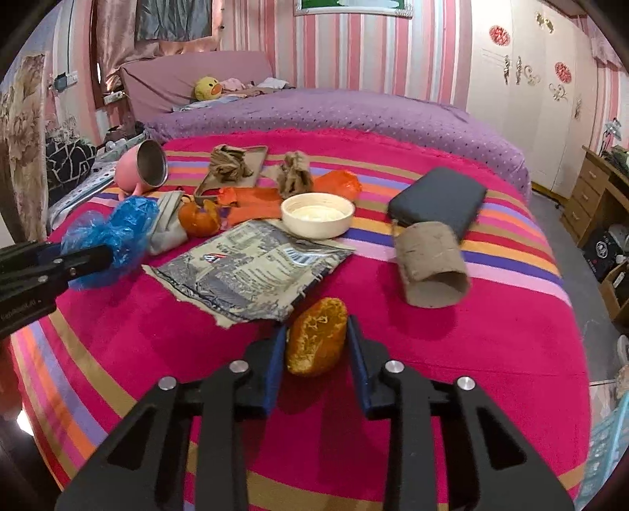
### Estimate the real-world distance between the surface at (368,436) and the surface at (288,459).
It comes to 0.040 meters.

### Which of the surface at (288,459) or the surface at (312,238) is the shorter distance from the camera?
The surface at (288,459) is closer to the camera.

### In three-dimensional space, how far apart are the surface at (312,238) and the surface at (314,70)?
That's roughly 2.985 meters.

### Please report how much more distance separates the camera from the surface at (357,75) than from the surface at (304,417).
2.028 meters, approximately.

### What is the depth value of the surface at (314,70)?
Estimated at 2.221 meters.

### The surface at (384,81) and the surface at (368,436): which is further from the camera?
The surface at (384,81) lies farther out.

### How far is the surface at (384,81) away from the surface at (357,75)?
Best guess: 0.304 meters.

